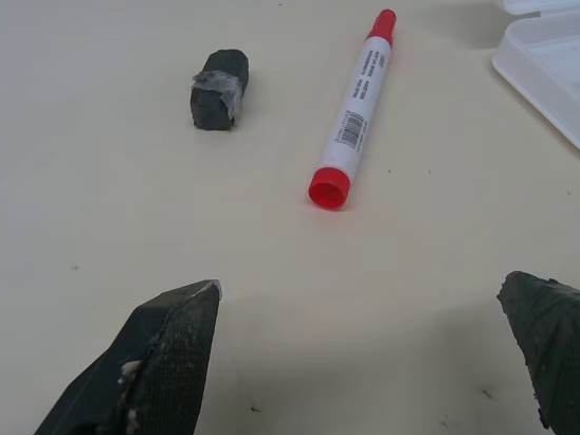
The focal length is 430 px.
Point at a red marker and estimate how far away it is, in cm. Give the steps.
Pixel: (357, 105)
Opposite edges: (342, 104), (373, 114)
Apparent size = √((373 - 342)² + (114 - 104)²) = 33 px
True size ≈ 1.3 cm
Distance from the camera = focal length × true size / apparent size = 430 × 1.3 / 33 = 16.9 cm
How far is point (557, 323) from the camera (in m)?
0.079
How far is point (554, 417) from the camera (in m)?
0.080
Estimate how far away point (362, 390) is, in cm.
11.7
